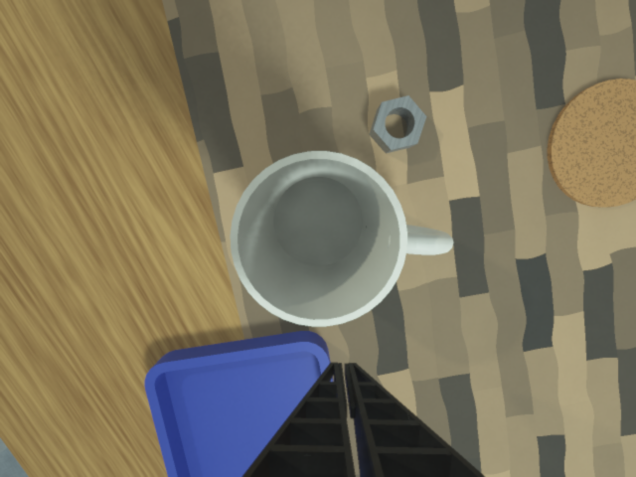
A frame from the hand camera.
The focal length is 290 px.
range to the nut from gripper tips (centimetres) = 17.3
the tray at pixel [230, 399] side-to-side offset from the gripper axis (centimetres) = left 8.3
TCP correction for the coaster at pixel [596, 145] (centimetres) = right 19.4 and up 9.6
hand-frame displacement to the mug (centimetres) = left 0.6, up 2.7 and forward 12.1
point [503, 81] left or right of hand = right
measured fingertip distance to point [29, 349] (centimetres) = 28.2
